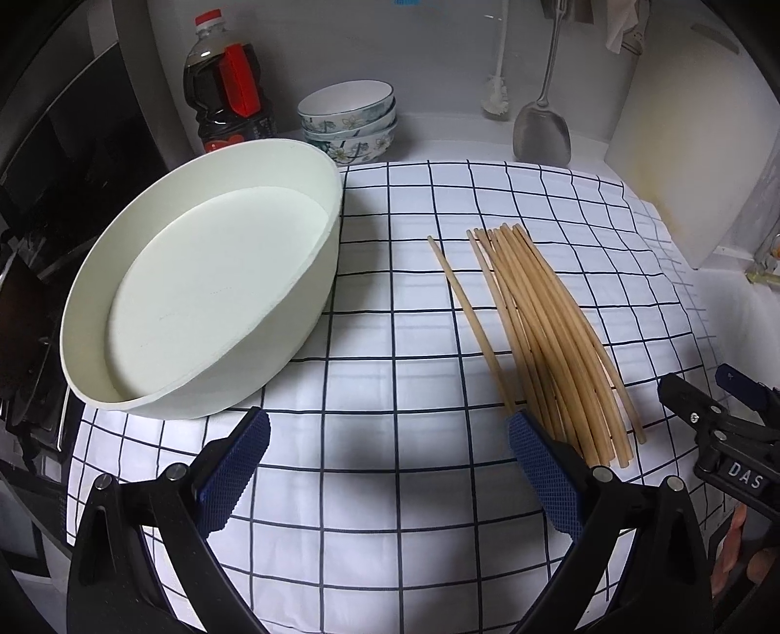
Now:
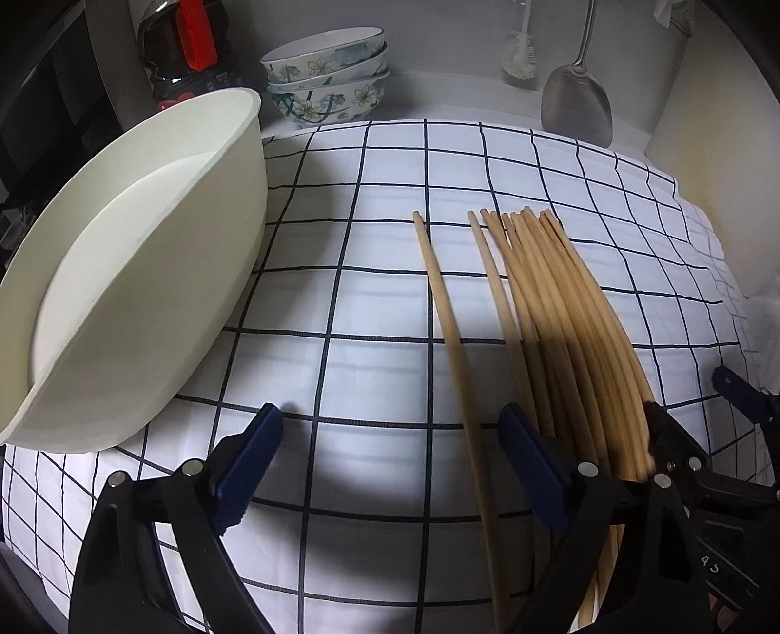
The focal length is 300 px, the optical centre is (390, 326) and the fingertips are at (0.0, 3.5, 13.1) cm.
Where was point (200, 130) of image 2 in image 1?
[262, 168]
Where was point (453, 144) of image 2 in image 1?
[450, 180]
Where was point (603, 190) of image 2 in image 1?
[561, 202]
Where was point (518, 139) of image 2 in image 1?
[496, 171]
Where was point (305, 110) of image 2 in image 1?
[338, 154]
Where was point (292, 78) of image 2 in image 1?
[328, 130]
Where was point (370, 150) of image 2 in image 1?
[393, 188]
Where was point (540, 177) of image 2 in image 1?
[513, 199]
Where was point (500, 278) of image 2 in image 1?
[490, 272]
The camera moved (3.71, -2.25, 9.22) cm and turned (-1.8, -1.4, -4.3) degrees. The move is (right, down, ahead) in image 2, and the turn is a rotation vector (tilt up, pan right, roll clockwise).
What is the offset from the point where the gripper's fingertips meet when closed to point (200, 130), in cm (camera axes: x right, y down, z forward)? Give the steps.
Same point in image 1: (262, 168)
Lens distortion: too large to triangulate
Depth by eye ≈ 17.9 cm
Right of the camera ≈ -16.4 cm
Down from the camera ≈ -16.9 cm
Offset = (right, down, depth) - fingertips = (-16.4, -16.9, 17.9) - (0.0, 3.5, 13.1) = (-16.4, -20.4, 4.8) cm
Is that point where the fingertips would close? no
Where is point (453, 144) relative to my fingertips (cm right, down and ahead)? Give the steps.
Same point in image 1: (450, 180)
Lens distortion: too large to triangulate
Depth by eye ≈ 20.0 cm
Right of the camera ≈ 4.9 cm
Down from the camera ≈ -14.2 cm
Offset = (right, down, depth) - fingertips = (4.9, -14.2, 20.0) - (0.0, 3.5, 13.1) = (4.9, -17.7, 6.9) cm
Is that point where the fingertips would close? no
